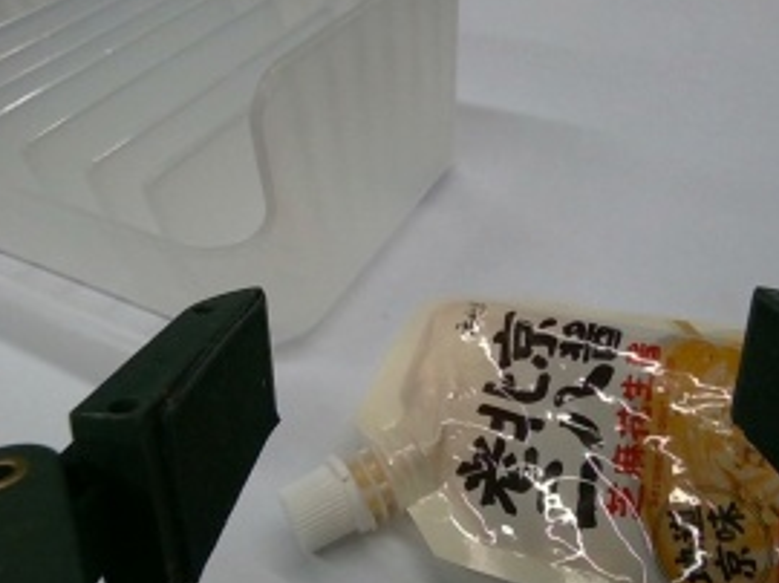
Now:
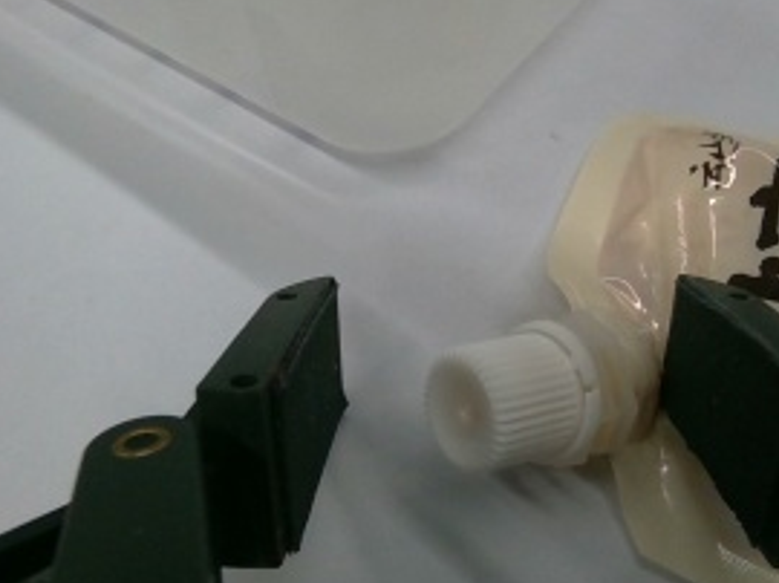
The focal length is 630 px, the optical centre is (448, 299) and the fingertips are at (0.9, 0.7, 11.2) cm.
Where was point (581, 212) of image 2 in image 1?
[393, 364]
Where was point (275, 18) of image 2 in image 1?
[198, 267]
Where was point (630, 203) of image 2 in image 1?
[420, 353]
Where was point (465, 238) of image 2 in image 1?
[326, 391]
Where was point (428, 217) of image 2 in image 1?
[303, 381]
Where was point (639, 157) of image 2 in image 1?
[430, 323]
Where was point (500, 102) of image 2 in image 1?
[349, 299]
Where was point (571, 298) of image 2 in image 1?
[362, 431]
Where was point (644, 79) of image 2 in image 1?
[442, 271]
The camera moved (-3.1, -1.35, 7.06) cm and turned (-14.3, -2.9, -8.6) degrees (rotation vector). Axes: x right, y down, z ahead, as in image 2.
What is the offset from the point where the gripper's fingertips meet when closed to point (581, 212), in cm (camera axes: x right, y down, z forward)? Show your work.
In image 1: (393, 364)
Lens distortion: small
With the camera's turn undone = (393, 364) rotated by (14.3, 2.9, 8.6) degrees = (428, 200)
Parallax in x = 428 - 581 = -153 px
Pixels from centre = 428 - 448 = -20 px
Depth = (focal length · move right - pixels from centre · move ahead) / parallax = (630 · (-3.1) - (-20) · 7.06) / (-153) = (-1953 - (-141.2)) / (-153) = -1811.8 / (-153) = 11.8 cm
Right of the camera = (x - centre x) · depth / focal length = (581 - 448) · 11.8 / 630 = 2.5 cm
Down from the camera = (y - centre y) · depth / focal length = (212 - 299) · 11.8 / 630 = -1.6 cm
From the fingertips = (right, down, depth) - fingertips = (2.5, -1.6, 11.8) - (0.9, 0.7, 11.2) = (1.6, -2.3, 0.6) cm
If I closed now, would that point be between the fingertips? no
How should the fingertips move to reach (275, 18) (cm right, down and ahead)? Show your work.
In image 1: (198, 267)
Lens distortion: small
With the camera's turn undone = (198, 267) rotated by (14.3, 2.9, 8.6) degrees = (242, 70)
Parallax in y = 70 - 18 = 52 px
Pixels from centre = 70 - 299 = -229 px
Depth = (focal length · move down - pixels from centre · move ahead) / parallax = (630 · (-1.35) - (-229) · 7.06) / 52 = (-850.5 - (-1616.74)) / 52 = 766.24 / 52 = 14.7 cm
Right of the camera = (x - centre x) · depth / focal length = (275 - 448) · 14.7 / 630 = -4.0 cm
Down from the camera = (y - centre y) · depth / focal length = (18 - 299) · 14.7 / 630 = -6.6 cm
From the fingertips = (right, down, depth) - fingertips = (-4.0, -6.6, 14.7) - (0.9, 0.7, 11.2) = (-4.9, -7.3, 3.5) cm
If I closed now, would that point be between the fingertips? no
